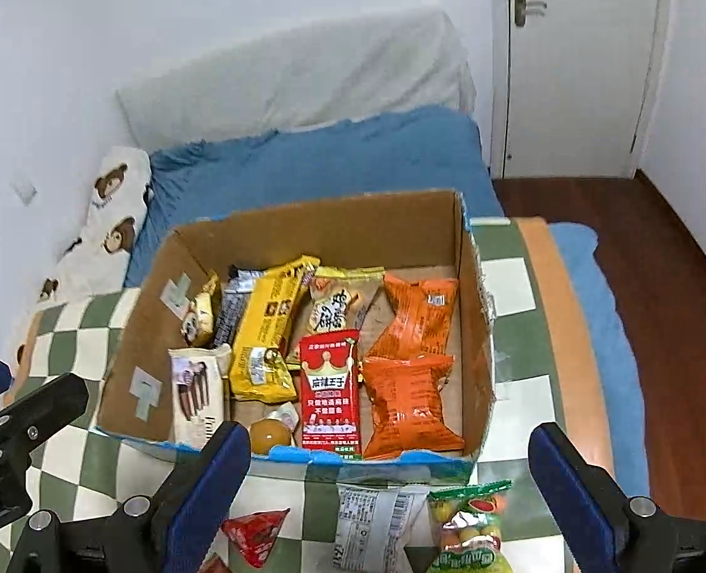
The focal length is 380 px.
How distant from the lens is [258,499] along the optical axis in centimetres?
34.6

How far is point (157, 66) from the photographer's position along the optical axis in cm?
131.9

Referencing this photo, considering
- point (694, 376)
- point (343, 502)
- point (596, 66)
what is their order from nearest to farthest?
point (343, 502) → point (694, 376) → point (596, 66)

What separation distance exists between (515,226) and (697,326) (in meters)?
1.18

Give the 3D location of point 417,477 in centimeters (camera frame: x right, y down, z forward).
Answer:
(5.0, 15.4, 28.2)

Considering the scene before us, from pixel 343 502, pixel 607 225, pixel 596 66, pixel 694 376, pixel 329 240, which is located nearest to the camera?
pixel 343 502

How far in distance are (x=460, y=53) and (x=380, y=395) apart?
1319 mm

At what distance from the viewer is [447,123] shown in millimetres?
1282

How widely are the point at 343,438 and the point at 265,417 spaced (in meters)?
0.10

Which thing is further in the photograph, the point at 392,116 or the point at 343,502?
the point at 392,116

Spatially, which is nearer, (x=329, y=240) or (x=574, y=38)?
(x=329, y=240)

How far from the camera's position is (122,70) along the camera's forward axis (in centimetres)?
129.6

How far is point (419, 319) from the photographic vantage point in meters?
0.39

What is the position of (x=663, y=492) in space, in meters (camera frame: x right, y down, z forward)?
(0.897, 0.597, 0.727)

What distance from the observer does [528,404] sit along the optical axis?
13.24 inches

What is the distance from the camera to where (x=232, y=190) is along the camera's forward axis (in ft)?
4.48

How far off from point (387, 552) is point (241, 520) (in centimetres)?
15.3

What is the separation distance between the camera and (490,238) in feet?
1.59

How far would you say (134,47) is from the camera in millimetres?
1230

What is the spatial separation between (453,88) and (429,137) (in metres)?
0.27

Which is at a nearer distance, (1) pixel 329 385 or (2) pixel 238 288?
(1) pixel 329 385

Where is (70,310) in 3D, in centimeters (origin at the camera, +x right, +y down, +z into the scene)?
(-50.3, 3.1, 54.7)

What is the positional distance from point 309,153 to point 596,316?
3.970 ft
